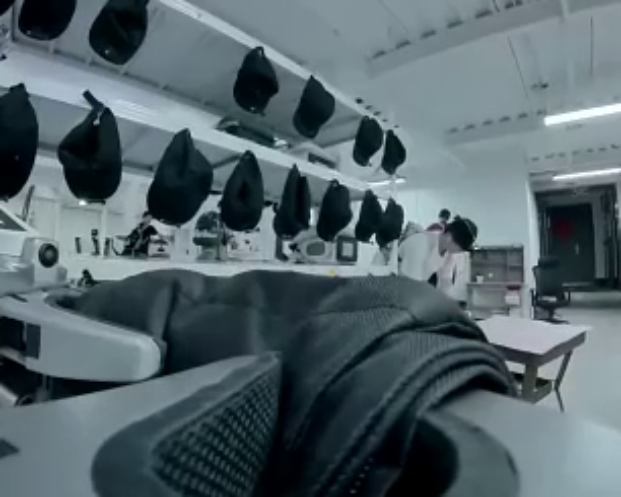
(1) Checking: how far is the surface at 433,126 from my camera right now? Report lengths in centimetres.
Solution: About 383.8 cm from the camera.
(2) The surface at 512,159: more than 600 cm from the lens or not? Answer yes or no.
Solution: no
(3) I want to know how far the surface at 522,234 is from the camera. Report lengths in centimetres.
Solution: The depth is 405.2 cm.
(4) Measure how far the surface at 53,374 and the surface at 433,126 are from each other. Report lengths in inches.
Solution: I get 176.6 in.
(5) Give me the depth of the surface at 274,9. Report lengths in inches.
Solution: 74.2 in or so.
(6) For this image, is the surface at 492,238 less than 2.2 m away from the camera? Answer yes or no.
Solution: no
